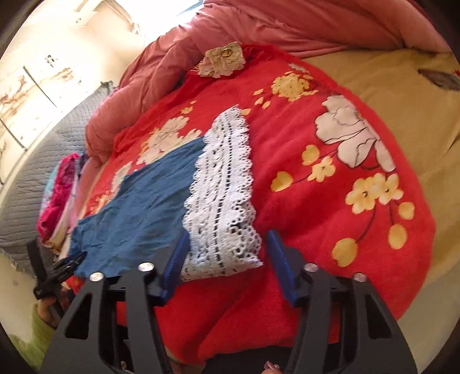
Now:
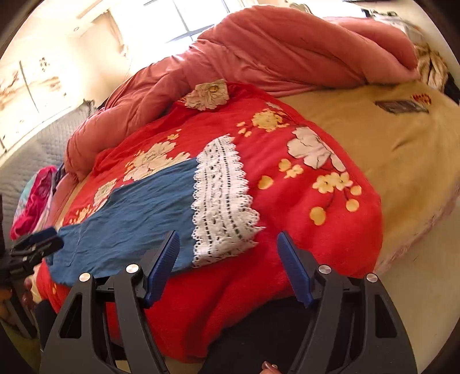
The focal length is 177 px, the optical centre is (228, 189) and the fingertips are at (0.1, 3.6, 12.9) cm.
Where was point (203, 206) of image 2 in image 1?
[195, 206]
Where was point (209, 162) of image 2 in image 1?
[214, 144]
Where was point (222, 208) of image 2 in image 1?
[210, 218]
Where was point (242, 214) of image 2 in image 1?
[229, 236]
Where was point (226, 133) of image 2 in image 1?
[236, 105]
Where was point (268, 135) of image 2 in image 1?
[290, 106]
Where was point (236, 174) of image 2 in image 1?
[240, 165]
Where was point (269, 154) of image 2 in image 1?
[290, 136]
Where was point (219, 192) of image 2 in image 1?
[214, 193]
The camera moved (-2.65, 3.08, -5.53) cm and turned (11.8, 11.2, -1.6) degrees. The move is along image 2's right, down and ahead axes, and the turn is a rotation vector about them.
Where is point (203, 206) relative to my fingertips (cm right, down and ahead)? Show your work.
Match in image 1: (195, 206)
Lens distortion: small
Without the rotation = (195, 206) rotated by (-11.8, -11.2, 1.6) degrees = (154, 245)
Parallax in x = 154 − 203 = -49 px
Pixels from centre = 154 − 228 = -74 px
Depth = (focal length × move right − pixels from centre × move ahead) ÷ parallax = (177 × (-2.65) − (-74) × (-5.53)) ÷ (-49) = (-469.05 − 409.22) ÷ (-49) = -878.27 ÷ (-49) = 17.9 cm
Right of the camera = (x − centre x) × depth ÷ focal length = (203 − 228) × 17.9 ÷ 177 = -2.5 cm
Down from the camera = (y − centre y) × depth ÷ focal length = (206 − 189) × 17.9 ÷ 177 = 1.7 cm
From the fingertips = (right, down, depth) − fingertips = (-2.5, 1.7, 17.9) − (0.1, 3.6, 12.9) = (-2.6, -1.9, 5.0) cm
Between the fingers? no
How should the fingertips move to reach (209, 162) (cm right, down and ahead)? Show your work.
Match in image 1: (214, 144)
Lens distortion: small
Without the rotation = (214, 144) rotated by (-11.8, -11.2, 1.6) degrees = (180, 180)
Parallax in x = 180 − 209 = -29 px
Pixels from centre = 180 − 228 = -48 px
Depth = (focal length × move right − pixels from centre × move ahead) ÷ parallax = (177 × (-2.65) − (-48) × (-5.53)) ÷ (-29) = (-469.05 − 265.44) ÷ (-29) = -734.49 ÷ (-29) = 25.3 cm
Right of the camera = (x − centre x) × depth ÷ focal length = (209 − 228) × 25.3 ÷ 177 = -2.7 cm
Down from the camera = (y − centre y) × depth ÷ focal length = (162 − 189) × 25.3 ÷ 177 = -3.9 cm
From the fingertips = (right, down, depth) − fingertips = (-2.7, -3.9, 25.3) − (0.1, 3.6, 12.9) = (-2.8, -7.5, 12.4) cm
Between the fingers? no
